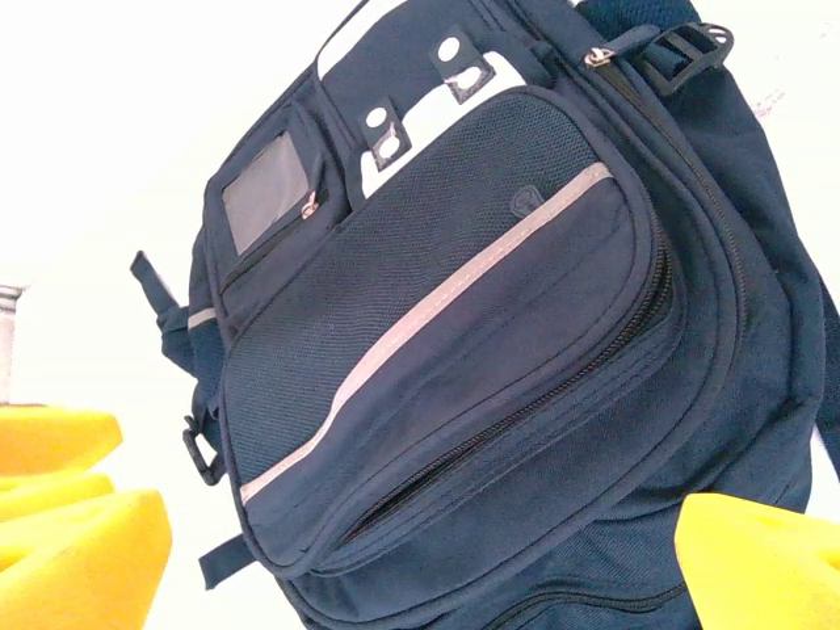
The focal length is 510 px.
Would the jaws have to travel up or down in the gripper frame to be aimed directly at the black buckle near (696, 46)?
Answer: Shift up.
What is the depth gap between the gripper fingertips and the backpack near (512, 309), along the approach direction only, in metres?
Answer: 0.098 m from the fingertips.
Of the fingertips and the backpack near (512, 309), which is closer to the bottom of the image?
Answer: The fingertips are closer to the bottom edge than the backpack near (512, 309).
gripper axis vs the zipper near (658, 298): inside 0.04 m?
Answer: No.
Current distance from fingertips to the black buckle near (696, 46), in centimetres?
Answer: Around 22.8 cm to the black buckle near (696, 46).
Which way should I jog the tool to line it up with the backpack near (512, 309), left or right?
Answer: Should be right.
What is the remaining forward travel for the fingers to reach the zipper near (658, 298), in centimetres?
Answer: 8.0 cm more.
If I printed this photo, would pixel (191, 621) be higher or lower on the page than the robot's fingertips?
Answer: In the photo, pixel (191, 621) appears lower than the robot's fingertips.
